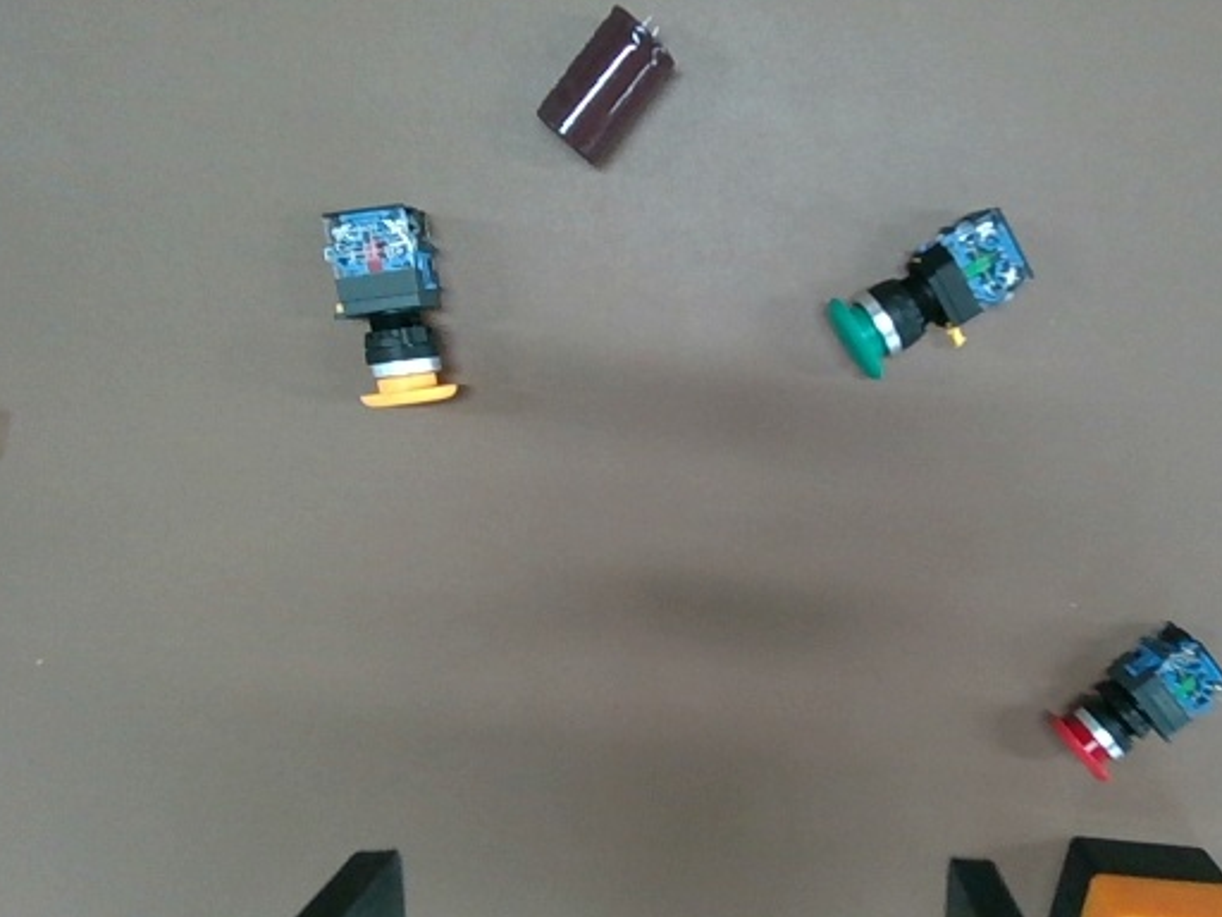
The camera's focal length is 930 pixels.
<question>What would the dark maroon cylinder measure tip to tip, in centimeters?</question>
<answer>5.2 centimetres</answer>
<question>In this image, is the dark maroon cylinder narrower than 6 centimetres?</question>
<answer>Yes</answer>
